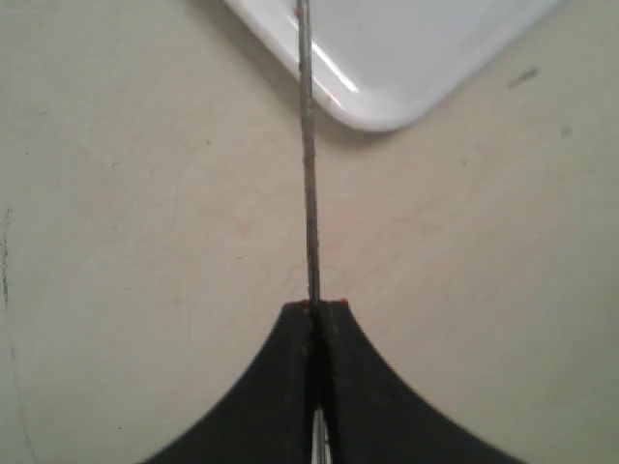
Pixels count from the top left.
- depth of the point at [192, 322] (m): 0.272
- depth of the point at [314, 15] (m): 0.215
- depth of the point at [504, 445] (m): 0.262
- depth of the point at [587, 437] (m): 0.252
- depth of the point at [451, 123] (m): 0.219
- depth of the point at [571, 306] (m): 0.234
